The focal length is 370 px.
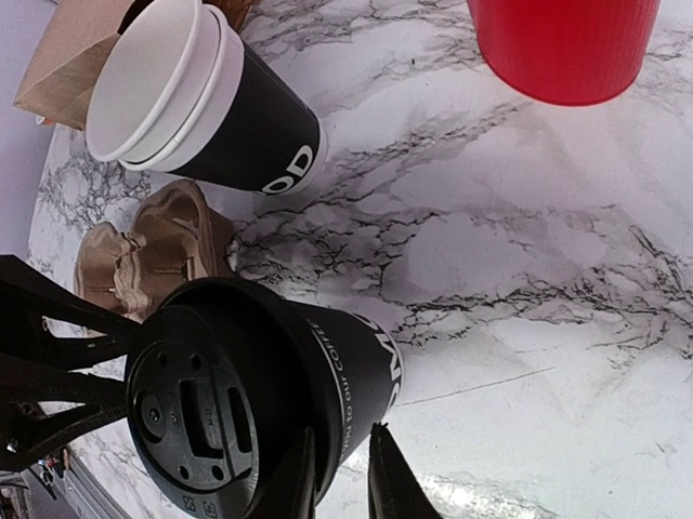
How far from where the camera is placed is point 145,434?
4.36 inches

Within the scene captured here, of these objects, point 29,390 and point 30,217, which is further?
point 30,217

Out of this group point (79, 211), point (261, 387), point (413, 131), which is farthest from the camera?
point (79, 211)

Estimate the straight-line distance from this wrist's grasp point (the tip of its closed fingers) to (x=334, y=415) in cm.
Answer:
0.9

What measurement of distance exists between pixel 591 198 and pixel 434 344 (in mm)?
112

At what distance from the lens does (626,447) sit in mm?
131

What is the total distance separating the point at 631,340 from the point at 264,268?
0.724 ft

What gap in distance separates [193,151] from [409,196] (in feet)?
0.383

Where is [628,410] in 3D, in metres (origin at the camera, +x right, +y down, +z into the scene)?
(0.143, 0.076, 0.134)

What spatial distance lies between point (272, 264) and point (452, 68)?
16.9cm

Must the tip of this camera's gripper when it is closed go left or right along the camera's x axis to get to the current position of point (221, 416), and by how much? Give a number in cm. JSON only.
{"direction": "left", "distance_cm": 3.3}

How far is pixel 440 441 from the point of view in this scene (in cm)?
17.7

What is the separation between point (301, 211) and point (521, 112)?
0.478 ft

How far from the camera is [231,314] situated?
0.341ft

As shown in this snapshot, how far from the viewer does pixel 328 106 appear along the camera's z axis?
23.8 centimetres

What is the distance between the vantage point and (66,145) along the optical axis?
1.570 ft

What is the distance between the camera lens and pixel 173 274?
0.270 m

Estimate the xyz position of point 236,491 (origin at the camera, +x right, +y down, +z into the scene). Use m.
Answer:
(-0.028, 0.065, 0.086)

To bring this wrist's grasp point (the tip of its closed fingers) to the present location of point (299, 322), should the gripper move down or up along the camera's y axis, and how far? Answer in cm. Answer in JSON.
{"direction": "up", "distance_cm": 3.3}

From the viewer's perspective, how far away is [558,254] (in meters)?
0.163

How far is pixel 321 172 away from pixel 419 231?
0.076m

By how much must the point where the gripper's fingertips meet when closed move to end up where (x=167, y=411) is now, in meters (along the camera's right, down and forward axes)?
(-0.056, -0.002, 0.010)

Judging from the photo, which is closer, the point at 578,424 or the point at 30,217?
the point at 578,424

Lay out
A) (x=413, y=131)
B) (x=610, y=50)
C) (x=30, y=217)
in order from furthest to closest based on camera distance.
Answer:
(x=30, y=217), (x=413, y=131), (x=610, y=50)

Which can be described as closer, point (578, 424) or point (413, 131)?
point (578, 424)

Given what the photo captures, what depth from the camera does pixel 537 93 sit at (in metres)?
0.169

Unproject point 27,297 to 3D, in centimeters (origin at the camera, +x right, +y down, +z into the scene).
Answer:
(-13.5, 1.8, 12.3)
